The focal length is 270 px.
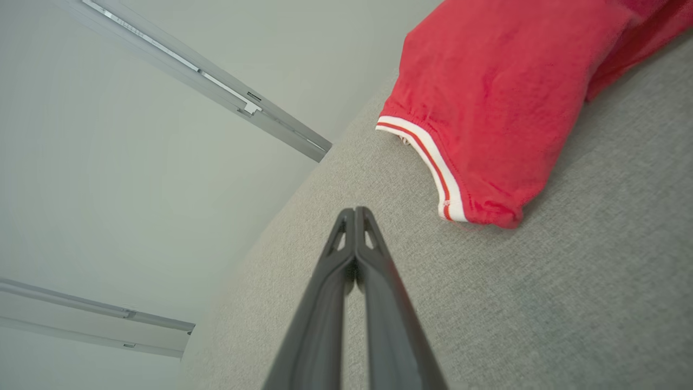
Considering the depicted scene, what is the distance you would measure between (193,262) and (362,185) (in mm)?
818

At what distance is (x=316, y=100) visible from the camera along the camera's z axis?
663mm

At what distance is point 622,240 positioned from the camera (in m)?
0.12

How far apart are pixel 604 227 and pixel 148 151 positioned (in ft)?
2.72

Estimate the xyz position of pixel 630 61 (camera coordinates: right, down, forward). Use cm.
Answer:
(15.7, -7.2, 13.4)

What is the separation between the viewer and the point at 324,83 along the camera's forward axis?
0.64 meters

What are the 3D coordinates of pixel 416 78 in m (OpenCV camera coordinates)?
(0.058, -0.092, 0.211)

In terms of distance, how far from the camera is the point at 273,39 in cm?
56.8

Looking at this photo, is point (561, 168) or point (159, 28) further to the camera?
point (159, 28)

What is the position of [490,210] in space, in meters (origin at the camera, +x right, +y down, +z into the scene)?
(0.084, 0.010, 0.150)

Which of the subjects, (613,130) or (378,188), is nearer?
(613,130)

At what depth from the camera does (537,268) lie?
14.0 centimetres

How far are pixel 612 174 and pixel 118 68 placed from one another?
80.1cm

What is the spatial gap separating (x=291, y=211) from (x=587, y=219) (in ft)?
1.19

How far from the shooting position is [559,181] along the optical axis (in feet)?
0.49

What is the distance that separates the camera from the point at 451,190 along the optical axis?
6.72 inches

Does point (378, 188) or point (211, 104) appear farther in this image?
point (211, 104)

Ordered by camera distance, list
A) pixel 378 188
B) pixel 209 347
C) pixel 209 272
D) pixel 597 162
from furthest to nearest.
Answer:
1. pixel 209 272
2. pixel 209 347
3. pixel 378 188
4. pixel 597 162

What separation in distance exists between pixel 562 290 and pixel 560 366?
0.115ft

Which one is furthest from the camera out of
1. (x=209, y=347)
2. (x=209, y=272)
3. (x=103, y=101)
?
(x=209, y=272)

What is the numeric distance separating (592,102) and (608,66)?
20mm

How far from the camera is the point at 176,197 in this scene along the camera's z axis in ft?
2.43

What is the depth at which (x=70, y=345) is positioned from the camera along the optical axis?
843mm
